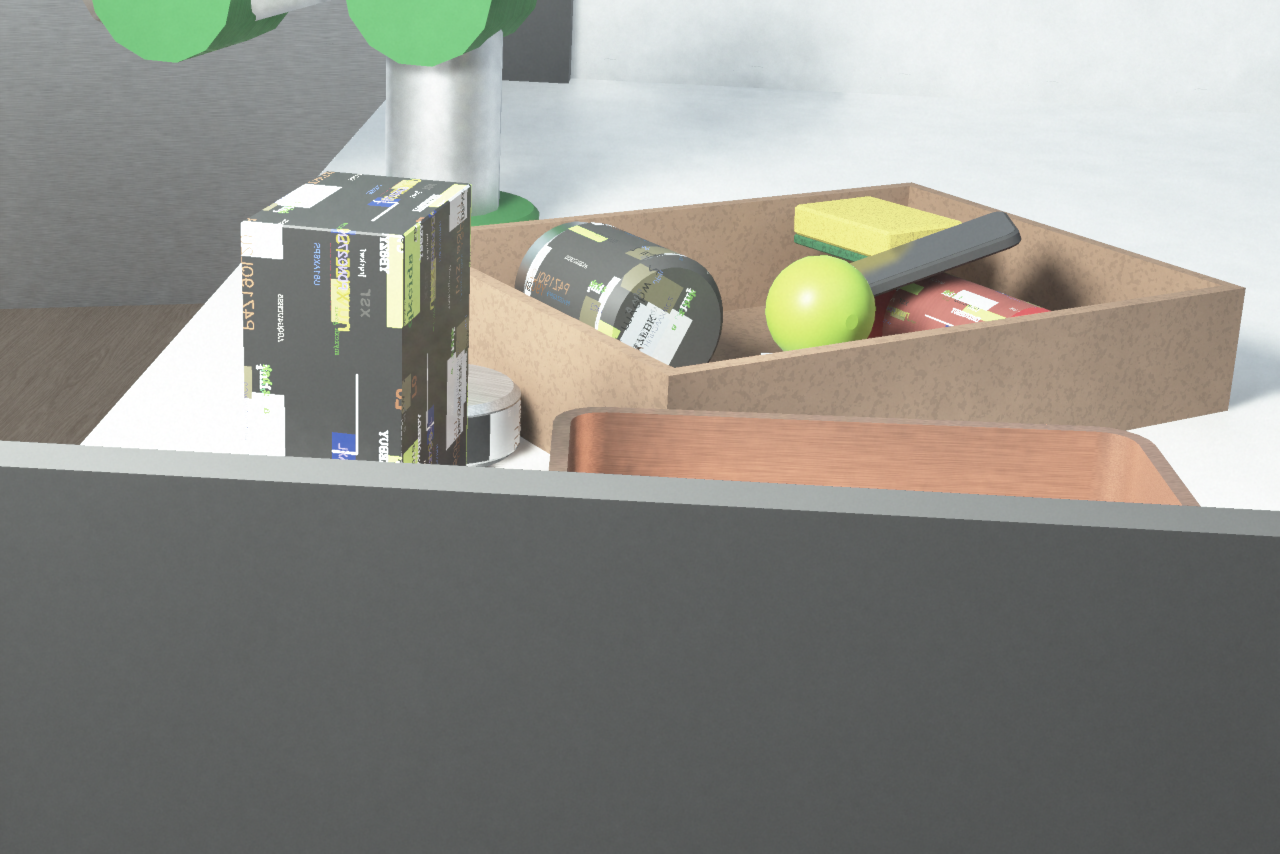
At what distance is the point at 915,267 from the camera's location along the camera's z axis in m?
1.185

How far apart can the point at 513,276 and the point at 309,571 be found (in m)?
0.702

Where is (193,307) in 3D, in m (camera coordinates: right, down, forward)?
(-0.992, -0.266, 4.550)

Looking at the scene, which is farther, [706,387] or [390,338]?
[706,387]

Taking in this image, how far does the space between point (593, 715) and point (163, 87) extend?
404.5 centimetres

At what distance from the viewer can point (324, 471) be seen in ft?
1.857

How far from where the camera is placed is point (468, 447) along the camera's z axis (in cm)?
104.6

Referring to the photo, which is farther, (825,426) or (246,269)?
(825,426)

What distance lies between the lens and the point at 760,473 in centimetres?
94.8

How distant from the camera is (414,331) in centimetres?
79.9

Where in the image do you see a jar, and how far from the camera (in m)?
(627, 290), 1.128 m

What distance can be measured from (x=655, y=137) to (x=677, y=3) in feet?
1.047

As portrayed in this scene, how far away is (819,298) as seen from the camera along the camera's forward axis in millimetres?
1108

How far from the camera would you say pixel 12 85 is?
14.189ft

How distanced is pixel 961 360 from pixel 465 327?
1.033ft

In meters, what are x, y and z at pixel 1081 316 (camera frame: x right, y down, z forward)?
(0.241, -0.060, 1.115)

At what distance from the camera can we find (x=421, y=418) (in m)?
0.822
